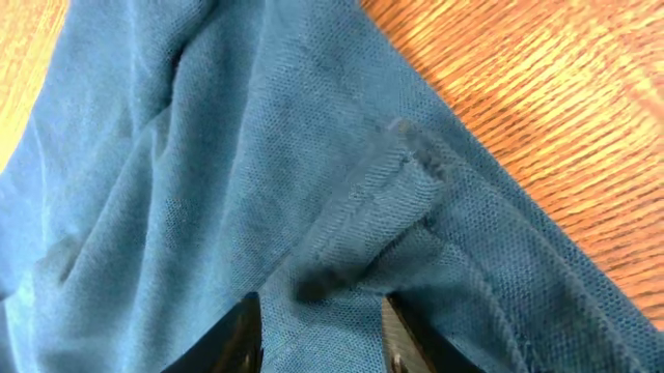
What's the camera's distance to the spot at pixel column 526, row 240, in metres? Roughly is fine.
0.08 metres
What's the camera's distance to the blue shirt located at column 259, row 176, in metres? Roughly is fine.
0.11 metres
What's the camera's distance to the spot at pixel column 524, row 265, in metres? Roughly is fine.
0.08 metres
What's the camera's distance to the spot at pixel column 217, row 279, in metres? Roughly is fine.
0.12 metres
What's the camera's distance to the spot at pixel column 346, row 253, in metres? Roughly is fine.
0.09 metres
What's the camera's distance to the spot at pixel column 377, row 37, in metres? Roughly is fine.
0.09 metres
